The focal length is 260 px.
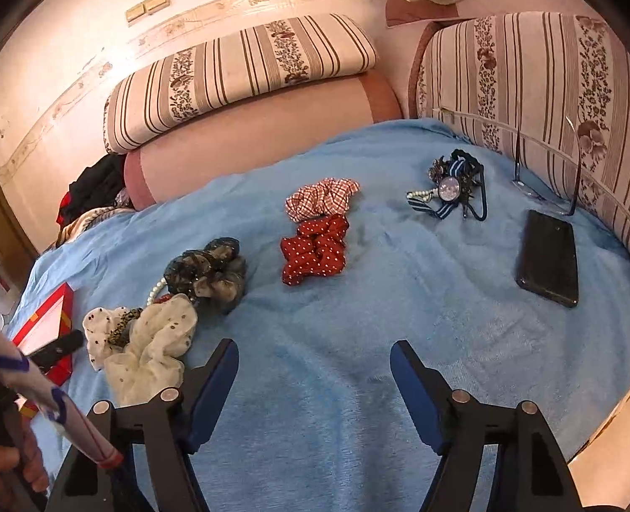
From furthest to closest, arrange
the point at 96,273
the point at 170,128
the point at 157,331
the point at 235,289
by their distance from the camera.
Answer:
the point at 170,128
the point at 96,273
the point at 235,289
the point at 157,331

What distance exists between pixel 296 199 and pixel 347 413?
0.262 metres

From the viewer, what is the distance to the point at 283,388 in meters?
0.178

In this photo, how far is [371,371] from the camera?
0.173 metres

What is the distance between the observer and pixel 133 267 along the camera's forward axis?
35.7cm

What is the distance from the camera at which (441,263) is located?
227mm

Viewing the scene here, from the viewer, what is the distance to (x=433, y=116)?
1.760 feet

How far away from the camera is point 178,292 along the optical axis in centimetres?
24.2

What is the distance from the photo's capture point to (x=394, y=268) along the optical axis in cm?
24.8

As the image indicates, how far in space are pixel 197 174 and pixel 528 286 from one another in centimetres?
69.7

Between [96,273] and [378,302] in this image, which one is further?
[96,273]

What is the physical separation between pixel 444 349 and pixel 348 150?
1.498 ft

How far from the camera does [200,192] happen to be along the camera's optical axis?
544 mm

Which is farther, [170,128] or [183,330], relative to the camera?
[170,128]

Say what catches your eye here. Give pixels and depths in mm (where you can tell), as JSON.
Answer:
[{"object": "brooch", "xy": [449, 191], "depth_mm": 313}, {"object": "checked scrunchie", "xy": [318, 197], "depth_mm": 326}, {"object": "red dotted scrunchie", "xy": [314, 250], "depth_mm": 264}, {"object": "black phone", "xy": [549, 258]}]

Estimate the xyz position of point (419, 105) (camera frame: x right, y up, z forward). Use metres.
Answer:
(0.279, 0.412, 0.570)

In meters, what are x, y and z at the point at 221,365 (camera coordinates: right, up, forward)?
(-0.037, -0.042, 0.089)

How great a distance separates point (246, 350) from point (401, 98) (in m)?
0.735
